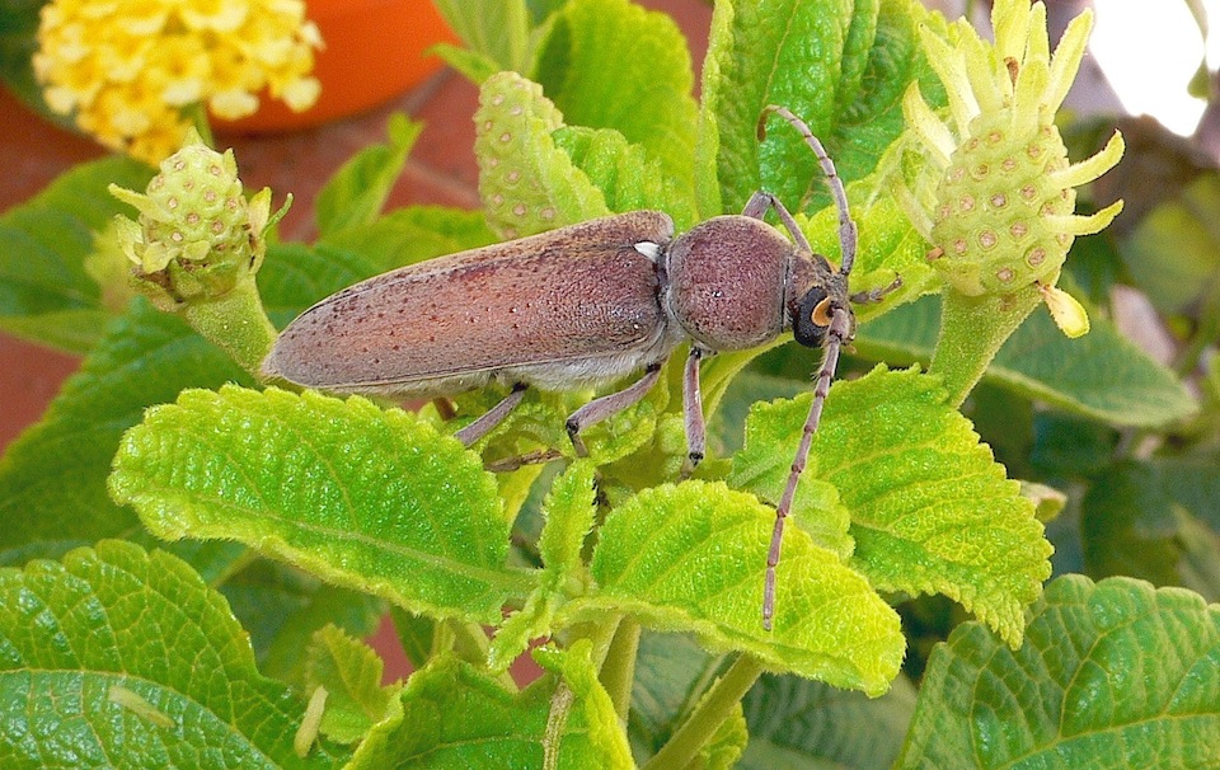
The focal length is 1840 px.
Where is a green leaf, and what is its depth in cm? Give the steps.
Position in the image: (332, 501)
Edge pixels: (126, 436), (526, 581)
Size in the image = √((526 − 126)² + (581 − 436)²) = 425 px
Real size ≈ 1.6 cm
Distance from the camera = focal length × real size / size in the image = 1840 × 1.6 / 425 = 6.9 cm
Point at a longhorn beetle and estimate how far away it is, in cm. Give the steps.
Position in the image: (589, 319)
Edge pixels: (268, 355), (888, 289)
Size in the image = √((888 − 268)² + (355 − 289)²) = 624 px
Real size ≈ 3.1 cm
Distance from the camera = focal length × real size / size in the image = 1840 × 3.1 / 624 = 9.1 cm
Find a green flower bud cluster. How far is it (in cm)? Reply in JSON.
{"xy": [193, 228], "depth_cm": 7.5}
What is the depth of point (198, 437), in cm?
7.0
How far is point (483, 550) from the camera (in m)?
0.073
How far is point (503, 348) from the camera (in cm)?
9.1
